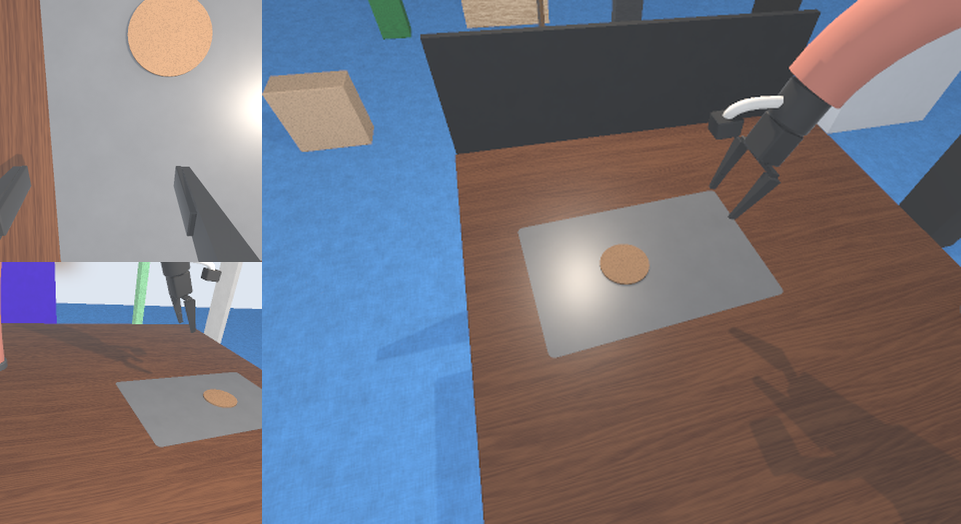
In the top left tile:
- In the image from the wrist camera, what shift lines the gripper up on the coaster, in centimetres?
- Right: 6.1 cm / up: 3.4 cm.
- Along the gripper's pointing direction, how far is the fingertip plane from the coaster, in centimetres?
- 21.6 cm.
